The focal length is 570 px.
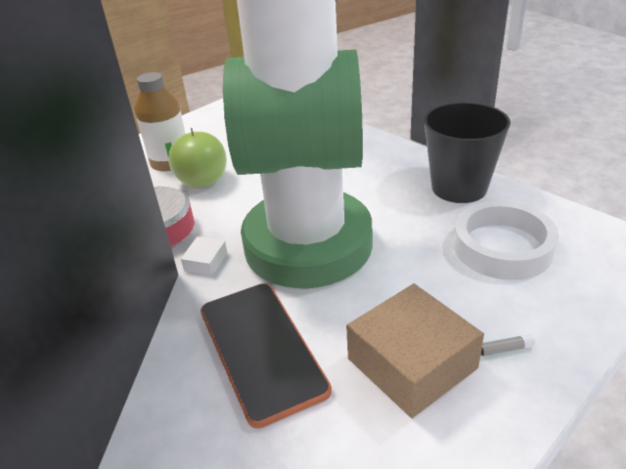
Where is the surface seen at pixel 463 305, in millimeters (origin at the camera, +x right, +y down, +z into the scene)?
(135, 64, 512)

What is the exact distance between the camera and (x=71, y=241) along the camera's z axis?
0.372 meters

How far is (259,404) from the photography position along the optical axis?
1.420 feet

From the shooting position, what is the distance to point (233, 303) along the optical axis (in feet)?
1.713

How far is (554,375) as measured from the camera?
445mm

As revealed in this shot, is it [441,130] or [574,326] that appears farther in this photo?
[441,130]

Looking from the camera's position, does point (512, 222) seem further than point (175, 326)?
Yes

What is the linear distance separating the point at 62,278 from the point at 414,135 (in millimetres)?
2189

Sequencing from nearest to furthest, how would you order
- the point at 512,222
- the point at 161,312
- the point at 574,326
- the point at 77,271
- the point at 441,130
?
the point at 77,271 < the point at 574,326 < the point at 161,312 < the point at 512,222 < the point at 441,130

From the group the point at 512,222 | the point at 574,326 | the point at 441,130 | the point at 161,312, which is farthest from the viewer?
the point at 441,130

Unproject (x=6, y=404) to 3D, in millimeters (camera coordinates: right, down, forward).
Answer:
(-166, 92, 307)

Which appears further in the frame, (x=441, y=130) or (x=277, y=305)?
(x=441, y=130)

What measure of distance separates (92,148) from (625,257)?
48.7 centimetres

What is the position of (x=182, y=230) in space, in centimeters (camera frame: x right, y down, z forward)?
(-13.9, -0.5, 60.4)

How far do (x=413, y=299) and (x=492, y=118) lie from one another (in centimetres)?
27.4

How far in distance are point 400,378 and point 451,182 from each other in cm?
27.8

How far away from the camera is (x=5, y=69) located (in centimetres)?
30.5

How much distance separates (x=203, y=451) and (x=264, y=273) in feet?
0.597

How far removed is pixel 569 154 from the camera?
7.442 feet

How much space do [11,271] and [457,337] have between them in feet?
0.994

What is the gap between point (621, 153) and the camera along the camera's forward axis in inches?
88.50

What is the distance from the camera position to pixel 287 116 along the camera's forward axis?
45.1cm

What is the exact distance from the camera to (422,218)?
619mm
